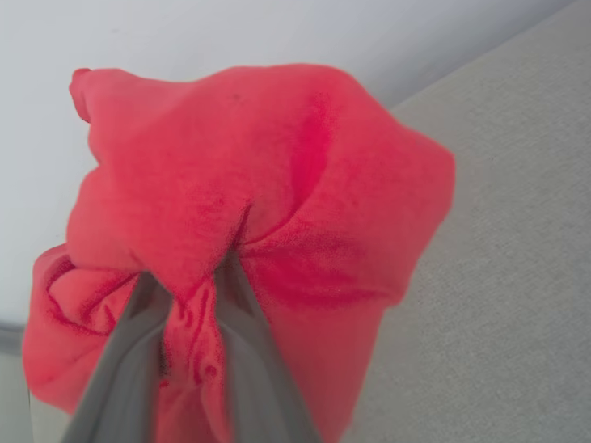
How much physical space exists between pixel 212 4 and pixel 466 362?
41.6 cm

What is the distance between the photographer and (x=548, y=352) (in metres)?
0.329

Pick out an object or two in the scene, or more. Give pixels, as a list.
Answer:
- red T-shirt (251, 184)

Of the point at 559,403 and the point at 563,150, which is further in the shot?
the point at 563,150

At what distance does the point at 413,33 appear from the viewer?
607 mm

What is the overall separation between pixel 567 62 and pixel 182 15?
396mm

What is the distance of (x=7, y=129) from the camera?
0.403 metres

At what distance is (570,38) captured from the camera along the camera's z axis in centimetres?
47.0

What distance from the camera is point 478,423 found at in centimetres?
31.4

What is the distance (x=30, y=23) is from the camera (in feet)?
1.103

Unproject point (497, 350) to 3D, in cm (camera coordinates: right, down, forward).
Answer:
(15.0, 9.8, 33.4)

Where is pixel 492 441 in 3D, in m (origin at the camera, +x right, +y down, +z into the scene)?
(0.138, 0.157, 0.308)

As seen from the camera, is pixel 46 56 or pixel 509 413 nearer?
pixel 509 413

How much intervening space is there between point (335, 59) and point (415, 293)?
1.172ft

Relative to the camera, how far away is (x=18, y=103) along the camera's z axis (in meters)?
0.387

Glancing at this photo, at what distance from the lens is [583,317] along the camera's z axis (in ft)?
1.103

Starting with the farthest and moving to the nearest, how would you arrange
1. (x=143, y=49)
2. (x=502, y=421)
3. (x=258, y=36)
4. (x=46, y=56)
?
(x=258, y=36), (x=143, y=49), (x=46, y=56), (x=502, y=421)

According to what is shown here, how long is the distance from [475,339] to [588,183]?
0.554 feet
